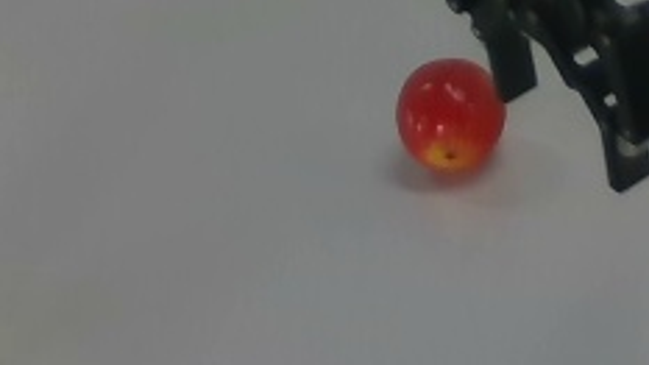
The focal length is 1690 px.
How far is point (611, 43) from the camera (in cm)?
69.6
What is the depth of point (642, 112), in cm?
72.5
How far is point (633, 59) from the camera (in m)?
0.705
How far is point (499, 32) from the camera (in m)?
0.812
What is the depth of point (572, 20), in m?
0.720
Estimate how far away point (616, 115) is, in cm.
72.6
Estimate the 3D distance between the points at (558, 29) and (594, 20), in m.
0.023
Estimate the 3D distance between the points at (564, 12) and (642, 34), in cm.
3.9
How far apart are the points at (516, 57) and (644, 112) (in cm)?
11.8
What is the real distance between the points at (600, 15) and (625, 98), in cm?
3.7
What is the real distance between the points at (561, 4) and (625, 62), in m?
0.041
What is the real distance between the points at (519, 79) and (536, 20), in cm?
10.5
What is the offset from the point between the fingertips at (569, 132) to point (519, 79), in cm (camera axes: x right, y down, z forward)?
-2.4, -2.5, 2.6
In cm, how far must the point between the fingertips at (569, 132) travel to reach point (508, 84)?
4.4
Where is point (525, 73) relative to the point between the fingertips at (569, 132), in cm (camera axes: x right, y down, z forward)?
-2.1, -2.8, 2.7
